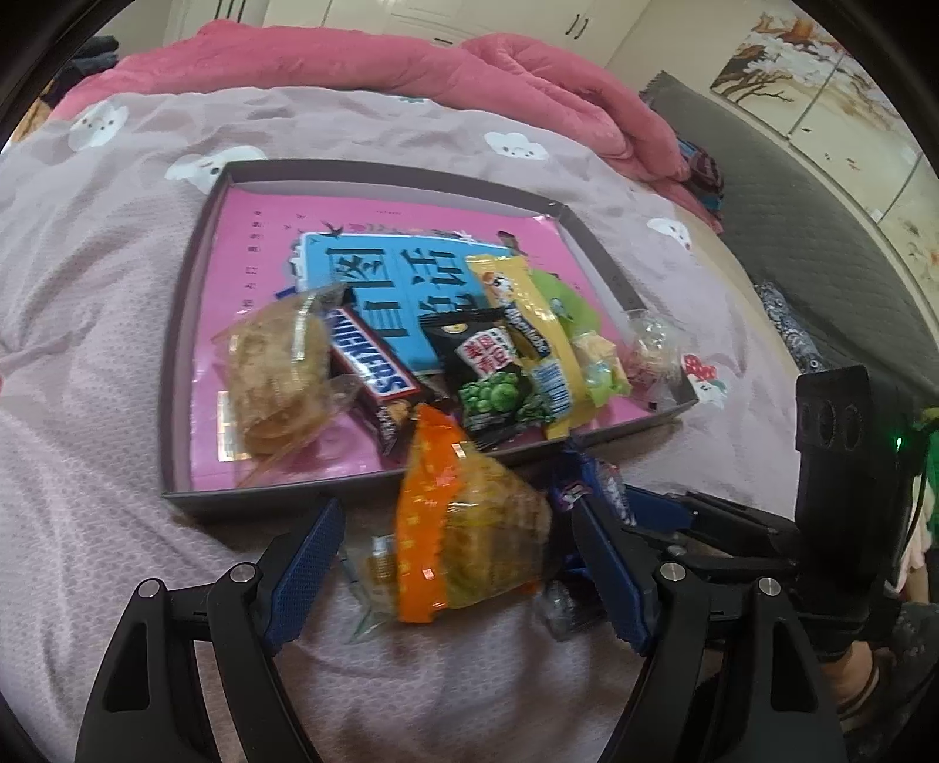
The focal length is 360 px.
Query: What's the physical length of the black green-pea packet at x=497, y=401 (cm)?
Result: approximately 6.5 cm
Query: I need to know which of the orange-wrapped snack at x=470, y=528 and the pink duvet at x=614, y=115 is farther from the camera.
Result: the pink duvet
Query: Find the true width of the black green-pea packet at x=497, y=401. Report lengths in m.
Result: approximately 0.037 m
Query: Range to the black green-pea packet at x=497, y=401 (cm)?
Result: approximately 15.6 cm
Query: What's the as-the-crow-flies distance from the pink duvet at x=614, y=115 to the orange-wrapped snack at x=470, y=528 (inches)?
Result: approximately 43.0 in
